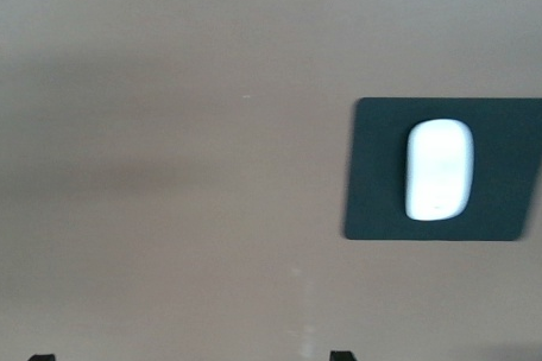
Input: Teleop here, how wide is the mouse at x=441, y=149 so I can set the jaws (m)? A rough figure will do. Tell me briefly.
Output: It measures about 0.07 m.
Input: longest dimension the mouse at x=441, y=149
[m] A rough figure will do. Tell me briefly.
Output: It's about 0.11 m long.
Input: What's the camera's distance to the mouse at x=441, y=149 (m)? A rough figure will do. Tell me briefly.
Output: The depth is 0.46 m.
